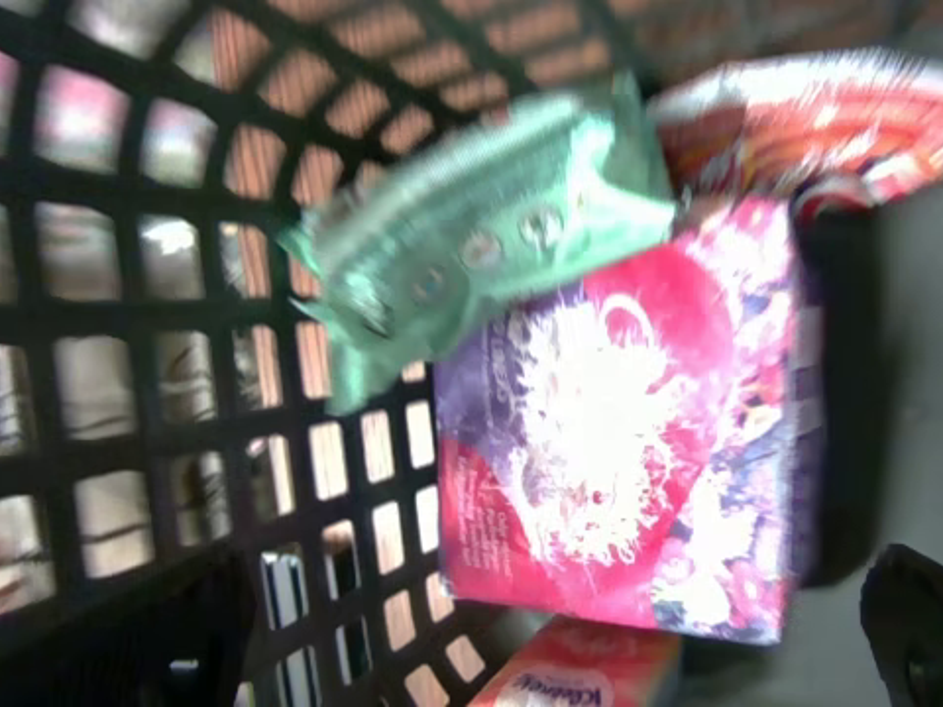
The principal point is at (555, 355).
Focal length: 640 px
Give the 3D coordinates of the red-and-purple package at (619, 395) relative to the camera origin, in millimetres, with the axis convention x right, y up, z backward. 19, -12, -191
Assuming the axes x right, y up, z backward, what is the location of the mint-green packet in millimetres relative to the camera? -7, 44, -182
